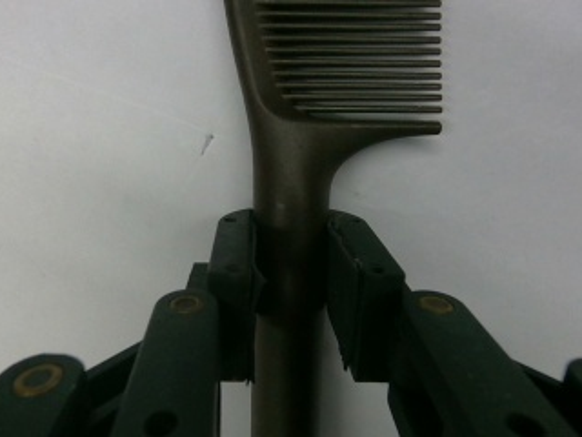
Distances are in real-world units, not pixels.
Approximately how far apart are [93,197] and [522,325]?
4.90 inches

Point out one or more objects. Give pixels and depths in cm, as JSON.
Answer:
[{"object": "white table", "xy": [35, 137], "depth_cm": 10.1}, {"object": "dark comb", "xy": [326, 82], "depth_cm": 7.9}]

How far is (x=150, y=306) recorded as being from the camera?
11.3 centimetres

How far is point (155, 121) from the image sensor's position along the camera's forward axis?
101mm

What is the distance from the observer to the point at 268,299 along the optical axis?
85 mm

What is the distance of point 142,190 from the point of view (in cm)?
10.5

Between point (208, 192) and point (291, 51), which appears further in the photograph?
point (208, 192)

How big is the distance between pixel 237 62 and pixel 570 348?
0.12 metres

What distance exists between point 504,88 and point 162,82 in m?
0.09

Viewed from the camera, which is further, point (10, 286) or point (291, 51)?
point (10, 286)

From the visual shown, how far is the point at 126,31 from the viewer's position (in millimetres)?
96

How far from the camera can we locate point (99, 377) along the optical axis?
0.191ft

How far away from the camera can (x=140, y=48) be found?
0.319 feet

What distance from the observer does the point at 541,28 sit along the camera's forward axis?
0.10m

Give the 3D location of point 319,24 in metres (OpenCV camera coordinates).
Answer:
(0.005, -0.038, 0.078)

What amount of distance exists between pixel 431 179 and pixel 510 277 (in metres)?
0.04

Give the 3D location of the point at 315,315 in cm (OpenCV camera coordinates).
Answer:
(0.5, 2.1, 8.6)
